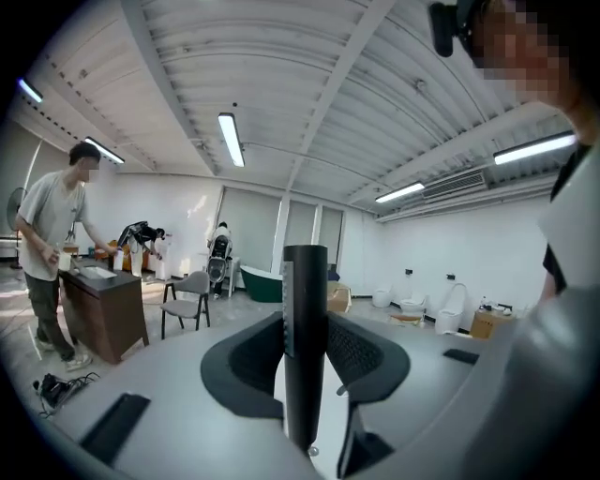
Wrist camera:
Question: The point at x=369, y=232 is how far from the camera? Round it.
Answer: The point at x=369, y=232 sits about 4.26 metres away.

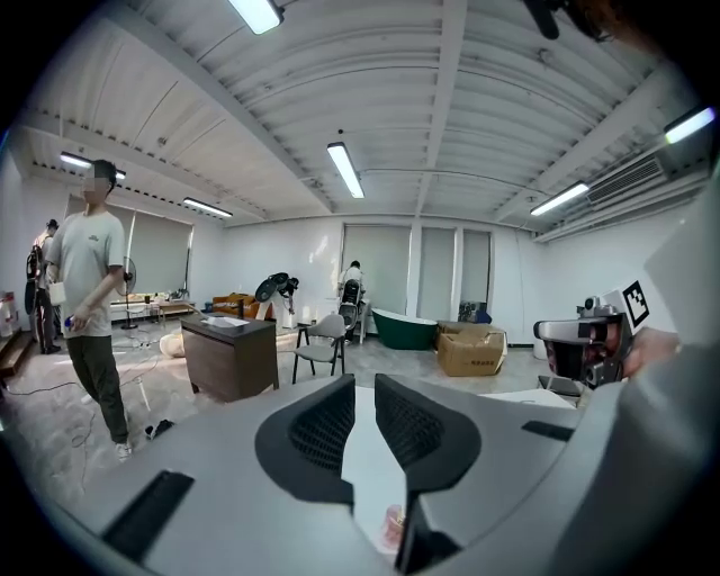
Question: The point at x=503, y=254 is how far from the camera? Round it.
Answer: The point at x=503, y=254 sits about 3.17 metres away.

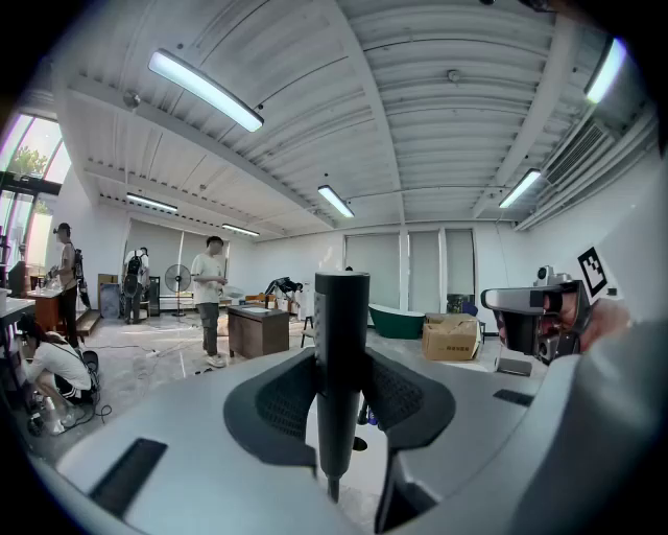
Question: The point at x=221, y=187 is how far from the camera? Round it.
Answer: The point at x=221, y=187 sits about 2.58 metres away.

